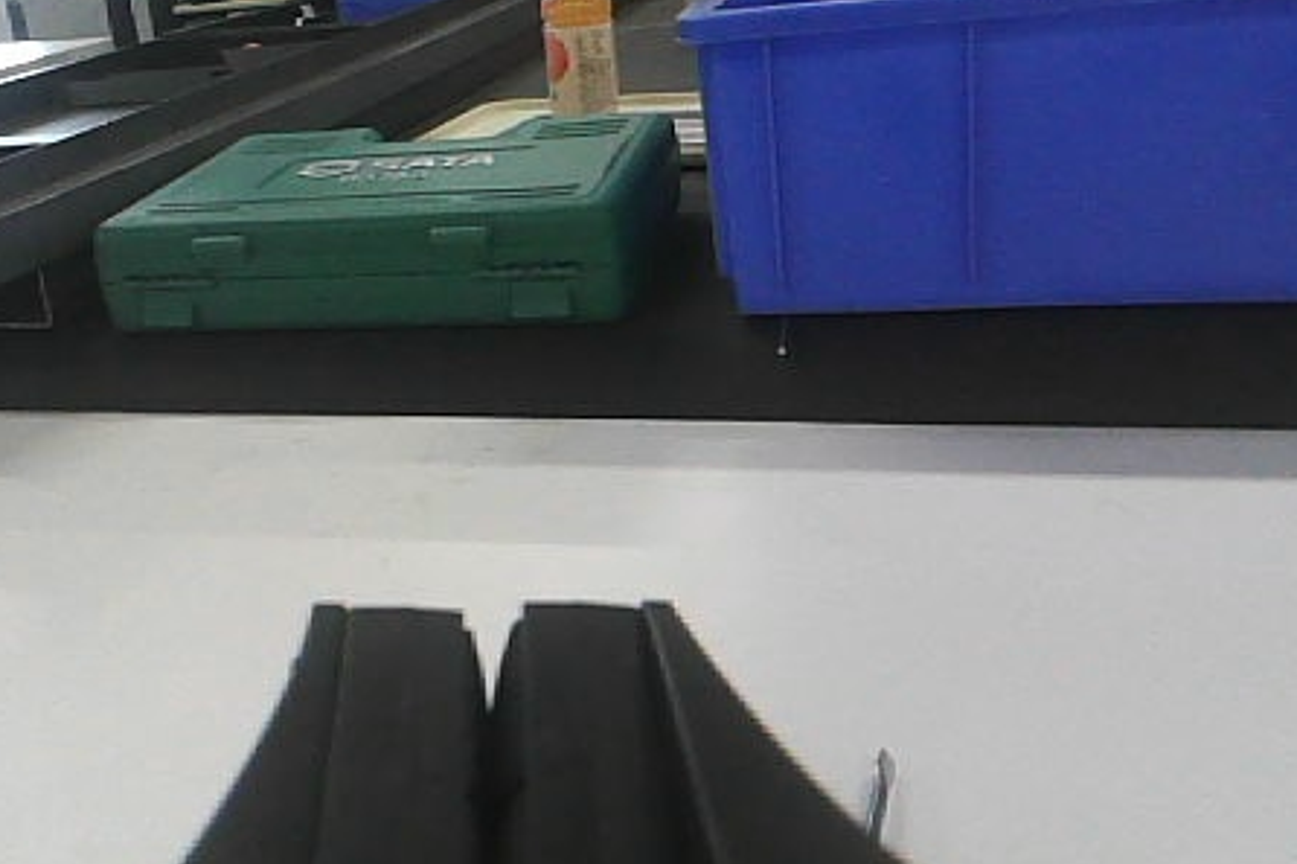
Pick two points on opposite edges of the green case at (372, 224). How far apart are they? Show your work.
True span ≈ 36.3 cm
Endpoints: (96, 232), (669, 217)
Span in the image = √((669 - 96)² + (232 - 217)²) = 573 px
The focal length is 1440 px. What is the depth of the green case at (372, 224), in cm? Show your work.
Depth = focal length × true span / span in the image = 1440 × 36.3 / 573 = 91.2 cm
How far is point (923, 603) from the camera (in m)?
0.586
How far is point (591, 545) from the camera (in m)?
0.664
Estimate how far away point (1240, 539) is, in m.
0.604
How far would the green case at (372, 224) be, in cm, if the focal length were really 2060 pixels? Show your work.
Depth = focal length × true span / span in the image = 2060 × 36.3 / 573 = 130.5 cm
